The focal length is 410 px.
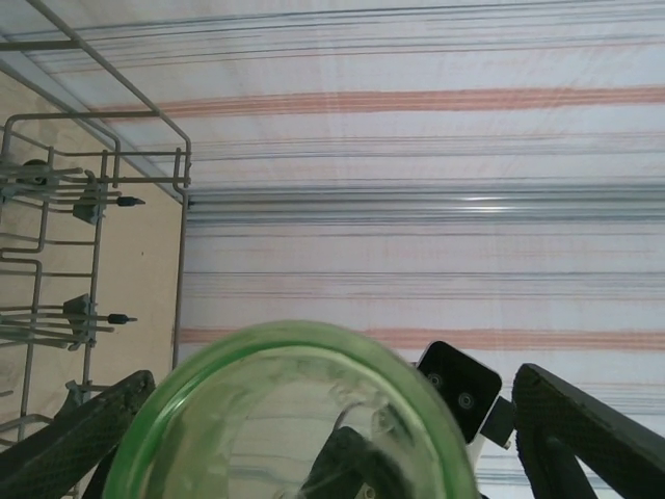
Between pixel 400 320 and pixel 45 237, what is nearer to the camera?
pixel 45 237

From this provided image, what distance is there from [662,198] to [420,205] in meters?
0.429

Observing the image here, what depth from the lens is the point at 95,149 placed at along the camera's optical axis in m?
0.489

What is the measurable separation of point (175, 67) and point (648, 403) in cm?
87.7

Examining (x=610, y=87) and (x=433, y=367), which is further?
(x=610, y=87)

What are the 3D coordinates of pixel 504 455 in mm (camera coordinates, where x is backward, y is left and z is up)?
(-678, -298, -353)

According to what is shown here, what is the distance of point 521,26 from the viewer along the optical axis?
372mm

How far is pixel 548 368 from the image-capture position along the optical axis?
70.3 cm

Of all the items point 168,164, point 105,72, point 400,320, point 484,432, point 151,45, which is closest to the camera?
point 484,432

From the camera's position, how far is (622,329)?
2.315ft

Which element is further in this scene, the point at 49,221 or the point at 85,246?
the point at 85,246

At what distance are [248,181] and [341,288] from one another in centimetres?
25.9

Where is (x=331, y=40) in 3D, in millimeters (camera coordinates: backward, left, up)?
(-394, -4, 202)

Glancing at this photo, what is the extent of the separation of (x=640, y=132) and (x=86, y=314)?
69.7 cm

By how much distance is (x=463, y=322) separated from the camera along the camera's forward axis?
2.396 feet

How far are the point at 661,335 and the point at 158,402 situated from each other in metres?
0.878

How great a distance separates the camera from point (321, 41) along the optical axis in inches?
15.56

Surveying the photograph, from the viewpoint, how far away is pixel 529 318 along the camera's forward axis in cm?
72.2

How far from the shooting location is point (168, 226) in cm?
67.8

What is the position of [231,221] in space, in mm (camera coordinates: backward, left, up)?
(-801, 192, 49)

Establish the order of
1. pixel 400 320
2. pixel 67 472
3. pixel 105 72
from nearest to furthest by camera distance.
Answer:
1. pixel 67 472
2. pixel 105 72
3. pixel 400 320

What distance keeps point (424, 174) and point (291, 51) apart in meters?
0.351

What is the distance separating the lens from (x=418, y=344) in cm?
72.8
